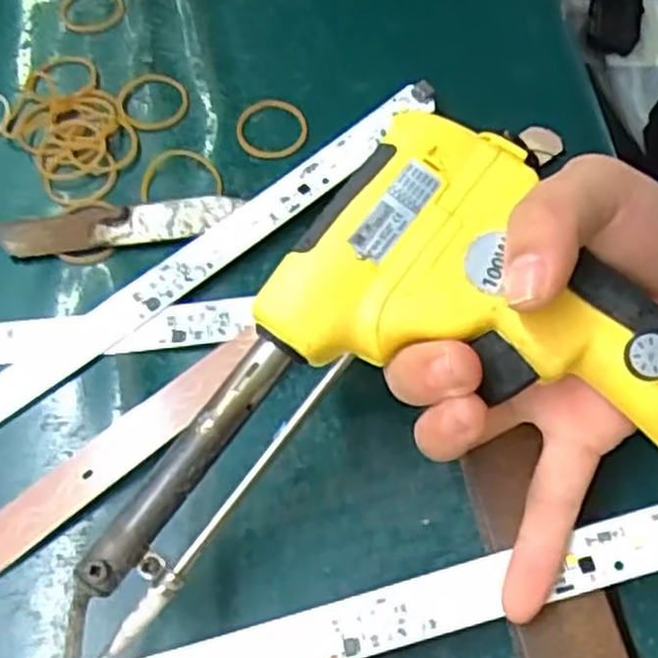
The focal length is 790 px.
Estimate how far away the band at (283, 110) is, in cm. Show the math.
Endpoints: (235, 129), (309, 129)
Real size: about 3.2 cm
Size in pixels = 309 - 235 = 74 px
Depth = focal length * real size / size in pixels = 790 * 3.2 / 74 = 34.2 cm
